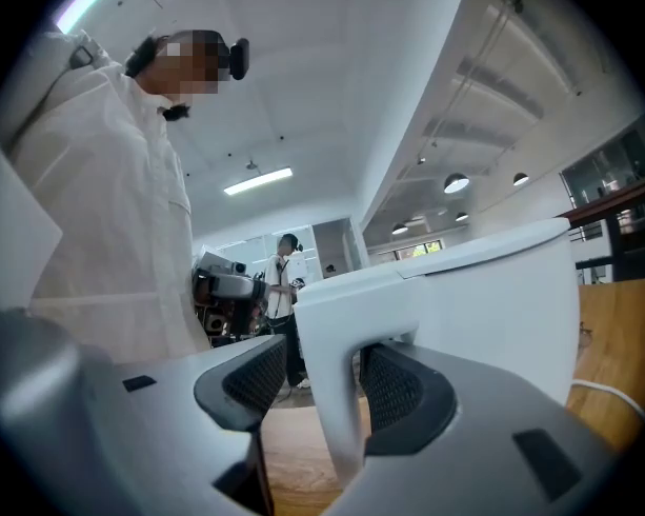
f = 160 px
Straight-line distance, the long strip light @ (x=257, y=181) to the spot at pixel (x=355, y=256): 2.61 m.
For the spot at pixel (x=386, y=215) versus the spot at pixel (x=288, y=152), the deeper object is the spot at pixel (x=386, y=215).
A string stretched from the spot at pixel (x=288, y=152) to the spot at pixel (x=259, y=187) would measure 1.18 m.
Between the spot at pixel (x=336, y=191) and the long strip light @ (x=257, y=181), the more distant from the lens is the spot at pixel (x=336, y=191).
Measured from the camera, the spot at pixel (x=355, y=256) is 3.74 m away.
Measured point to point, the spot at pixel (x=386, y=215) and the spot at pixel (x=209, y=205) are 5.35 m apart.
